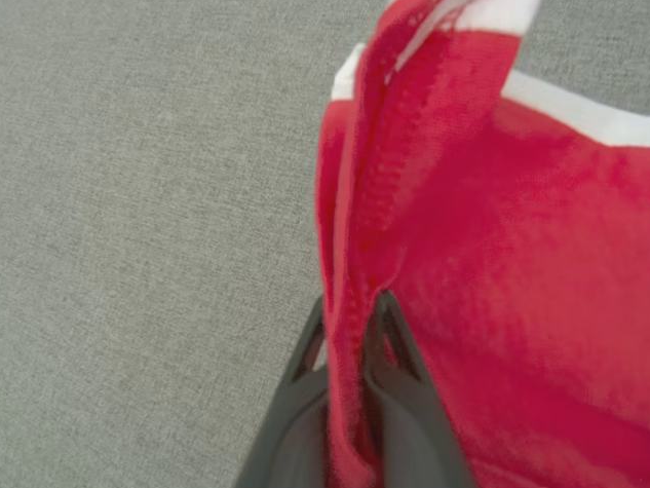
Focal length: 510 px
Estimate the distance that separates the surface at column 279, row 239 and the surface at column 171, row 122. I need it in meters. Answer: 0.092
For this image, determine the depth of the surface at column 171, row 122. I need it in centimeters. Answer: 25.1
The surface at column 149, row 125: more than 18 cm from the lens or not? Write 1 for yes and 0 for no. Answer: 1
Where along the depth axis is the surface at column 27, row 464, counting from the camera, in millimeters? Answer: 231
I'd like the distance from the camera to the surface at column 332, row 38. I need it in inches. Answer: 9.1
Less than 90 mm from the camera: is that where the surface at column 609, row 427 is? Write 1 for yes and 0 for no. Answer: 0
